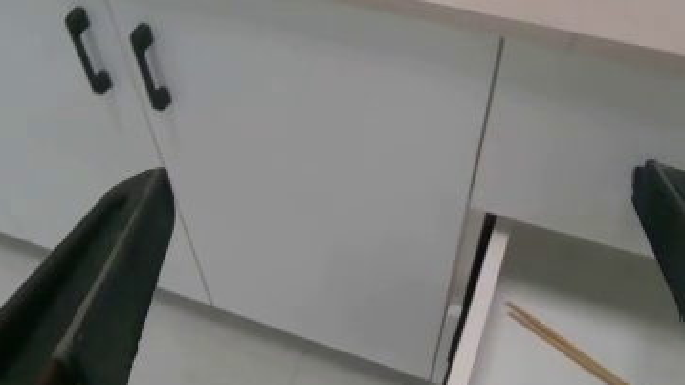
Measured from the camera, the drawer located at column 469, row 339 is 60.3 cm away.
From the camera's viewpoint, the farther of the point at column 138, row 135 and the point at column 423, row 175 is the point at column 138, row 135.
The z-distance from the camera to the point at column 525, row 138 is 57.5 cm.
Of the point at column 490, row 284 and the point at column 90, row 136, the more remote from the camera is the point at column 90, row 136.
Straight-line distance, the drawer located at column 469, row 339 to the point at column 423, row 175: 17.2 cm.
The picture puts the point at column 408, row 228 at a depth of 73.0 cm.
